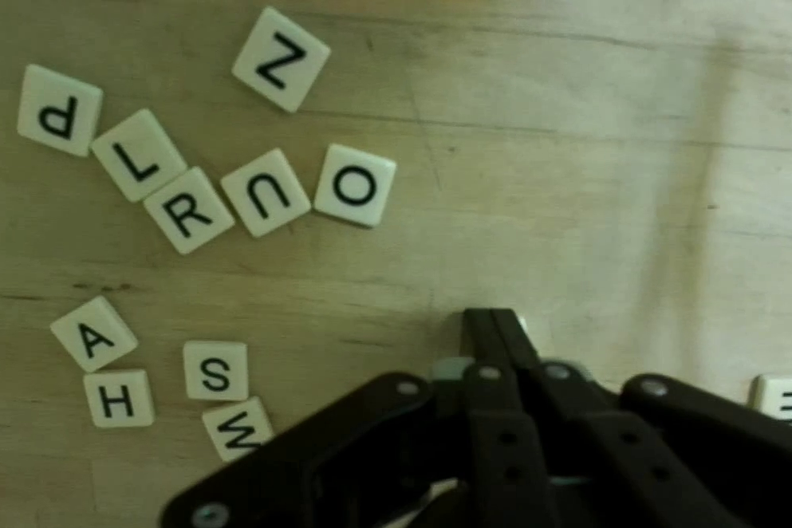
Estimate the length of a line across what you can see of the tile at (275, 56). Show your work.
True span ≈ 1.9 cm
Opposite edges: (247, 40), (315, 80)
Span in pixels = √((315 - 247)² + (80 - 40)²) = 79 px
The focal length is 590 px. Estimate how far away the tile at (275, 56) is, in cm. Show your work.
Distance from the camera = focal length · true span / span in pixels = 590 · 1.9 / 79 = 14.2 cm
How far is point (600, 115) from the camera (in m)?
0.154
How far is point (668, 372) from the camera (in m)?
0.180
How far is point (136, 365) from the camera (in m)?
0.183
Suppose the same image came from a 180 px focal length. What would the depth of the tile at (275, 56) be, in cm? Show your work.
Distance from the camera = focal length · true span / span in pixels = 180 · 1.9 / 79 = 4.3 cm
